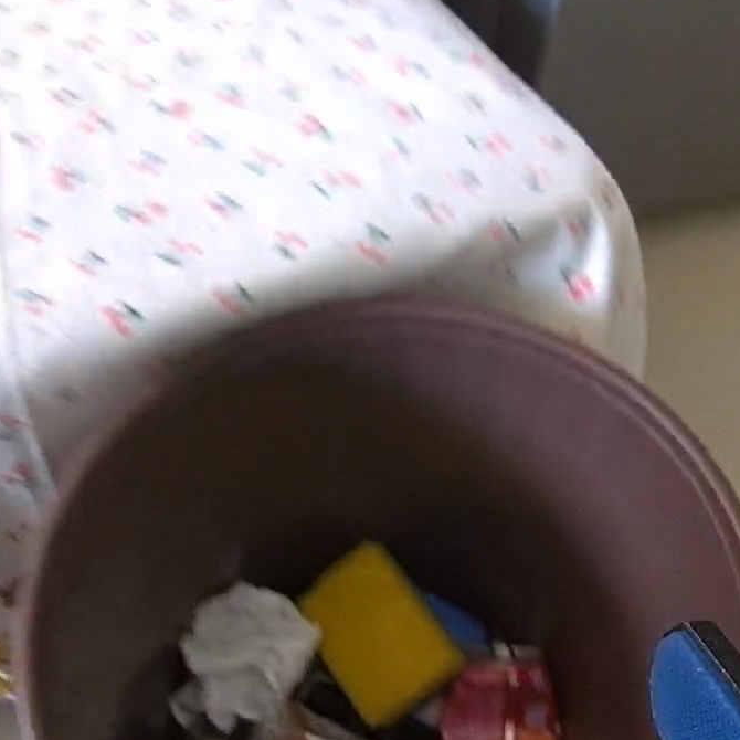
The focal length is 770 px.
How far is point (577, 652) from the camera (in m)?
0.360
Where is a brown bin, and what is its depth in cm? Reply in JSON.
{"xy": [516, 469], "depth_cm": 34.9}
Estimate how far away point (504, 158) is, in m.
0.310
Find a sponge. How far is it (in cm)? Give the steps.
Position in the image: (387, 649)
Opposite edges: (328, 669), (423, 601)
Apparent size = sqrt((423 - 328)^2 + (669 - 601)^2) = 117 px
True size ≈ 6.3 cm
Distance from the camera = focal length * true size / apparent size = 770 * 6.3 / 117 = 41.5 cm
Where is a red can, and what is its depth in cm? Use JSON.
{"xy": [497, 719], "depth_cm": 37.4}
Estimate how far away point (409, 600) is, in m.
0.403
